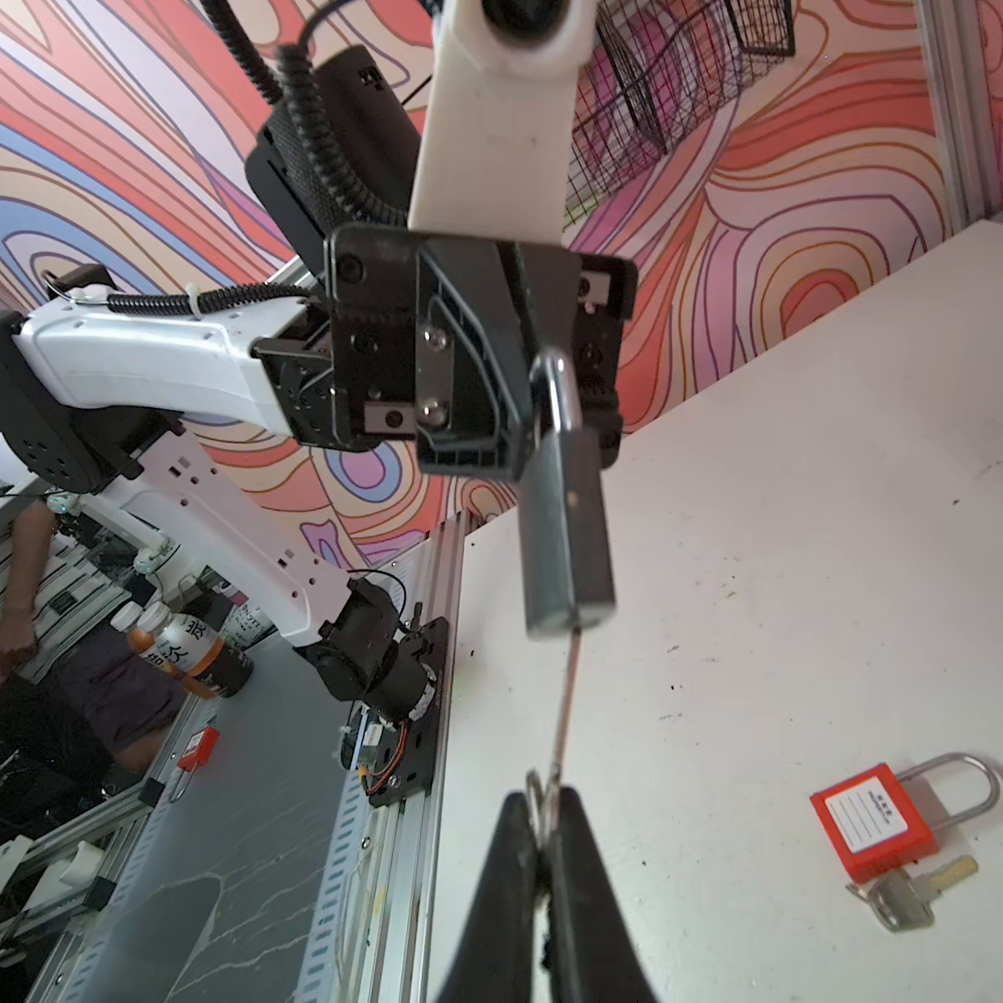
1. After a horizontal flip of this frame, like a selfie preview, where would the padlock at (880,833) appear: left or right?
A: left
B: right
A
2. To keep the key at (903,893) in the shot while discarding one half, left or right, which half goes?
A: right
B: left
B
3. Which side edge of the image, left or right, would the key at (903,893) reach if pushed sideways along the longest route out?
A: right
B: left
B
